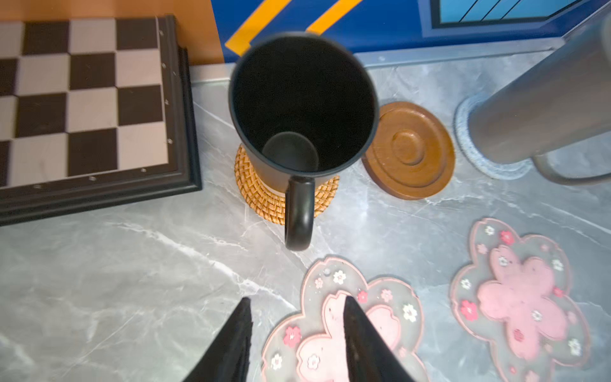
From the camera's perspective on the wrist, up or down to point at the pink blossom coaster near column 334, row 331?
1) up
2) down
2
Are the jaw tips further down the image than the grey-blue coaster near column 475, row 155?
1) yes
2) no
1
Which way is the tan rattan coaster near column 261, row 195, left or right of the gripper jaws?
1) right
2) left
2
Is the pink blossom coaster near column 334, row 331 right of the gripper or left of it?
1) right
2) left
1
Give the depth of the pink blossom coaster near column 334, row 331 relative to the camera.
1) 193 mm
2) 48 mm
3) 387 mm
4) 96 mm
1
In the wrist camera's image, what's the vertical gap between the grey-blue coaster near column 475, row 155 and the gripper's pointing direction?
5 mm up
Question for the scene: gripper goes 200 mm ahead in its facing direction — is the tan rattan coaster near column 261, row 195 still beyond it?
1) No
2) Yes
1
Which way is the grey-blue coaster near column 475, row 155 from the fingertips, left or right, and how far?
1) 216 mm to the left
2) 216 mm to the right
2
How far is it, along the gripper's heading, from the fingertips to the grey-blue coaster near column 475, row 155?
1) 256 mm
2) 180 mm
2
